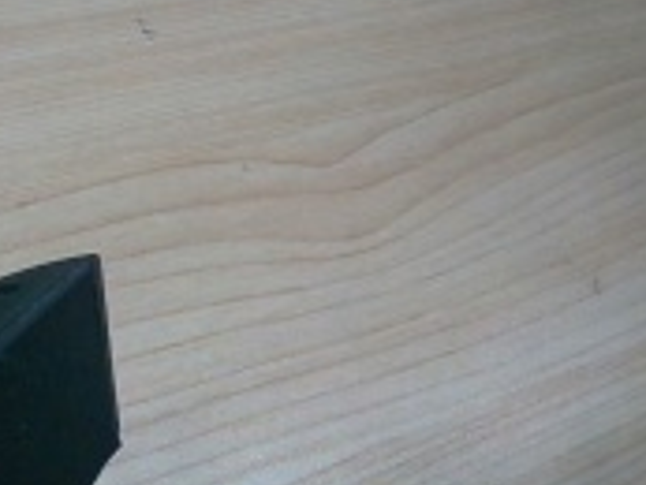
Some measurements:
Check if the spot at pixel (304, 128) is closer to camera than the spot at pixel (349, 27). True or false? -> True.
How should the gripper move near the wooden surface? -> Move slowly and avoid pressing or scraping against the wood.
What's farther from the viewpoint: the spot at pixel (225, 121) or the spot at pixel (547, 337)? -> The spot at pixel (225, 121).
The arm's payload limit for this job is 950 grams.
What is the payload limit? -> The payload limit is 950 grams.
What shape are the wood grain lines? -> They are long, wavy lines that bend near the middle.
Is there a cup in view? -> No, there isn't.
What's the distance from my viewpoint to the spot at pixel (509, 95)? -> 20.8 centimeters.
